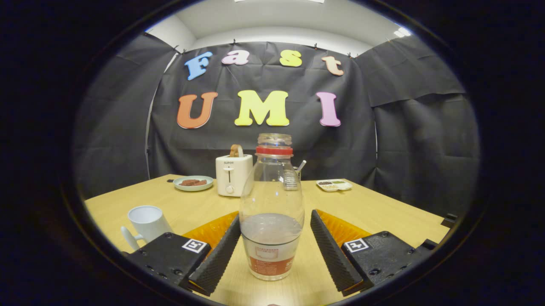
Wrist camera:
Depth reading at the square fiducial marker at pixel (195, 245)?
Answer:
The depth of the square fiducial marker at pixel (195, 245) is 0.060 meters.
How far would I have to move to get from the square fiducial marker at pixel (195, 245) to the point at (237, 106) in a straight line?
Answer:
The vector from the square fiducial marker at pixel (195, 245) to the point at (237, 106) has a length of 0.901 meters.
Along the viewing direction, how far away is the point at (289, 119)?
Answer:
From the lens, the point at (289, 119) is about 0.844 meters away.
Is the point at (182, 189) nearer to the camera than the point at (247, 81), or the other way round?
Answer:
Looking at the point at (247, 81) and the point at (182, 189), what sits nearer the lens is the point at (182, 189).
